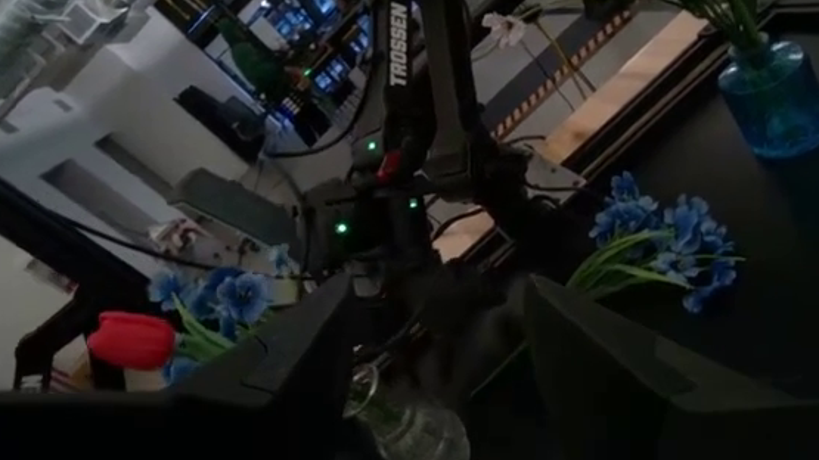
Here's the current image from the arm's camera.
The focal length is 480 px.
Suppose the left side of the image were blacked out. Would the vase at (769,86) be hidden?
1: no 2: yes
1: no
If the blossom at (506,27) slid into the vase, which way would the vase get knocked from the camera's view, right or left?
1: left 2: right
2: right
